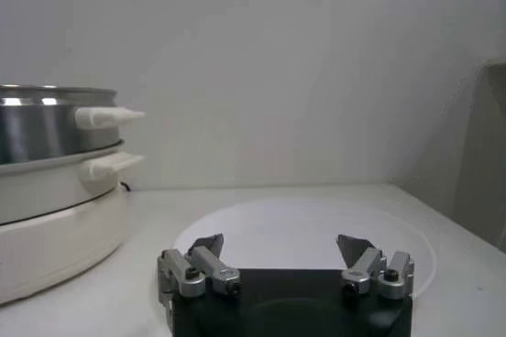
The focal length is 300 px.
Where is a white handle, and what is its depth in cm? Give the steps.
Location: (93, 117)
Edges: (75, 118), (136, 118)
Size in pixels = 136 - 75 = 61 px
Real size ≈ 6.9 cm
Distance from the camera = focal length · real size / size in pixels = 300 · 6.9 / 61 = 33.9 cm
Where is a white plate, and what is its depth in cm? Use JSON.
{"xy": [280, 232], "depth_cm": 46.7}
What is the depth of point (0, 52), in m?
0.65
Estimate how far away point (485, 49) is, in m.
0.67
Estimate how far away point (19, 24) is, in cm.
63.7
